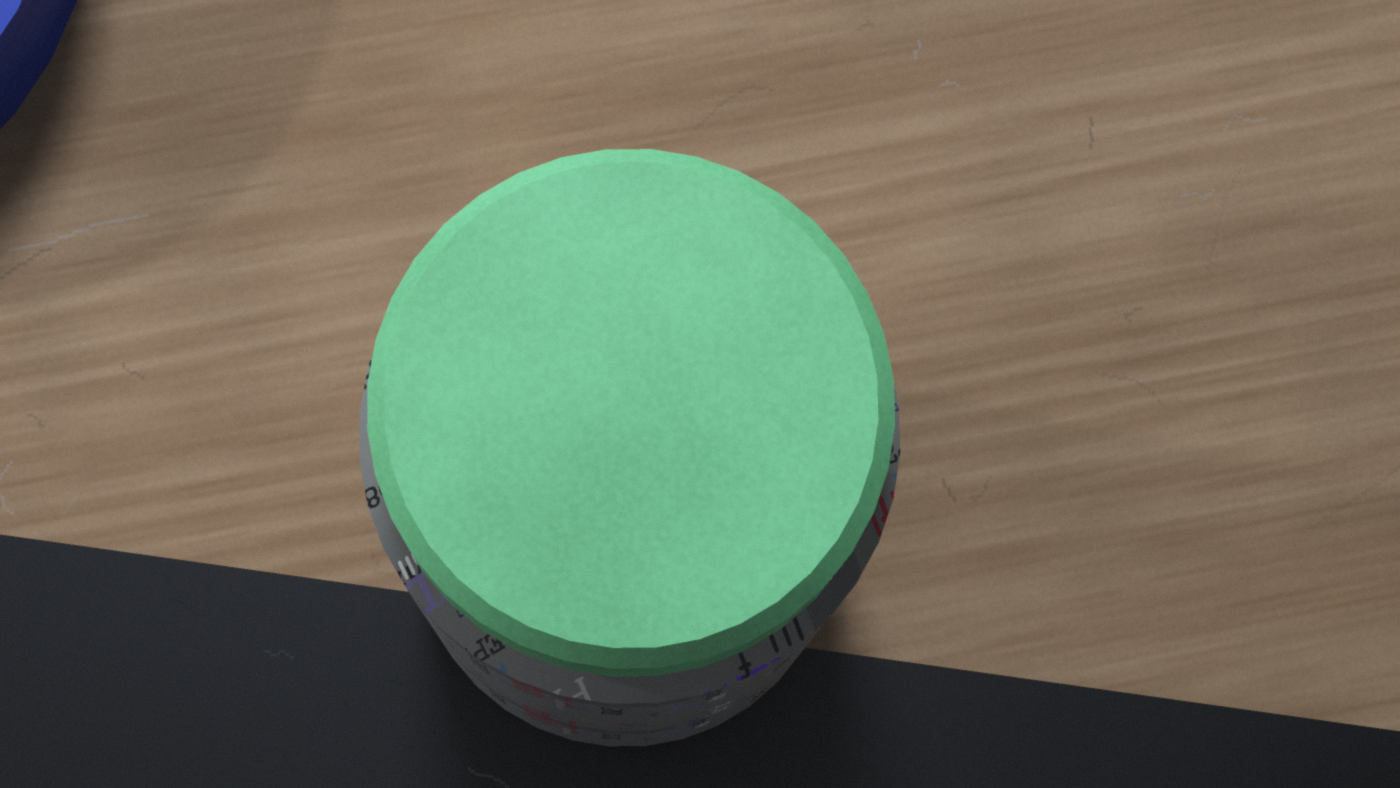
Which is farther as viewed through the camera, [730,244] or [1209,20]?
[1209,20]

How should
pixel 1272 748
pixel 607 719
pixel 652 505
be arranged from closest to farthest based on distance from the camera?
1. pixel 652 505
2. pixel 607 719
3. pixel 1272 748

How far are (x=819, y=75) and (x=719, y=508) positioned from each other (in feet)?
0.478

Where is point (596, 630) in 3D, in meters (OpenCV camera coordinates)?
(-0.011, 0.025, 0.285)

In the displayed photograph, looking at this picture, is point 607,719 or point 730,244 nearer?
point 730,244

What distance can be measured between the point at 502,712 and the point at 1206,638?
0.346 ft

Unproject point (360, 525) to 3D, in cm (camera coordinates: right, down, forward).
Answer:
(-5.1, 2.0, 40.4)

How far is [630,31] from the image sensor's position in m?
0.419

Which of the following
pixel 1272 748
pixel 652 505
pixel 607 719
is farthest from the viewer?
pixel 1272 748

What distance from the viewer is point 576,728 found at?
1.187ft

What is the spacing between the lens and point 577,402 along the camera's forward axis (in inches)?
11.39

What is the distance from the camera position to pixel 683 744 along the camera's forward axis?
0.399m

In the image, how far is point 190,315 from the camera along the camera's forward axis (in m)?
0.409

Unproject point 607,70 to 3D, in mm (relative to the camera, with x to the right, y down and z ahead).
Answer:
(-14, -50, 418)

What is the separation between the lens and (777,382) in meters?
0.290

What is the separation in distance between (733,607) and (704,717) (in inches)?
2.87

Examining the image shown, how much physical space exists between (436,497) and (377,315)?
0.415 feet

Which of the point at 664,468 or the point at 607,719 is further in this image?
the point at 607,719

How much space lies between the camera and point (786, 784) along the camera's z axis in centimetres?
39.9

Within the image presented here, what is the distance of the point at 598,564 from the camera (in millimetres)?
286

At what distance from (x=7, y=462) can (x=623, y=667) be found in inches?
5.99

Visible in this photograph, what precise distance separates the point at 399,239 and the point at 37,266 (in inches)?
2.15

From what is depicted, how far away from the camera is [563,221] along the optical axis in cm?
29.3
